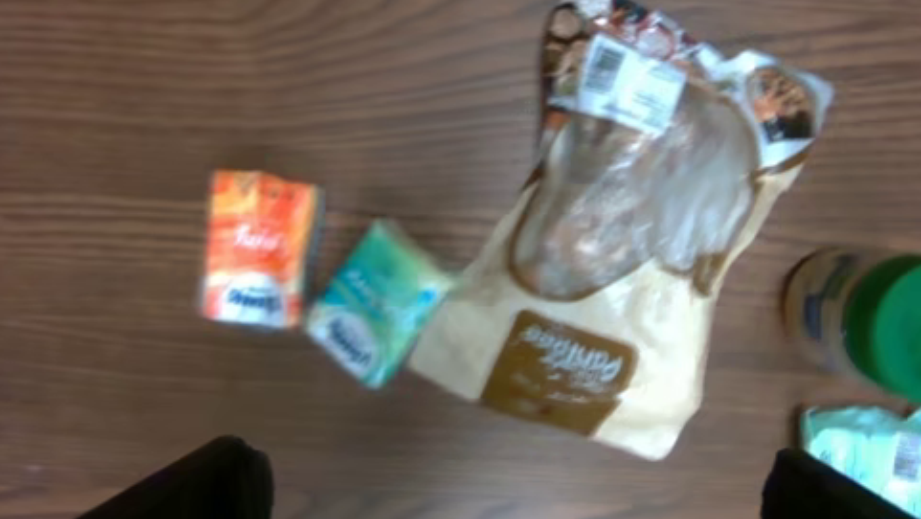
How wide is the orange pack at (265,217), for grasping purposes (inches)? About 1.9 inches.
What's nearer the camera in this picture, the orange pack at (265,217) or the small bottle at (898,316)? The nearer one is the small bottle.
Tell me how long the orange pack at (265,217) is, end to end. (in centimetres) I make the orange pack at (265,217) about 7.7 centimetres.
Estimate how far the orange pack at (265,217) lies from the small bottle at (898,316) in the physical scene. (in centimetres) My estimate is 29.9 centimetres.
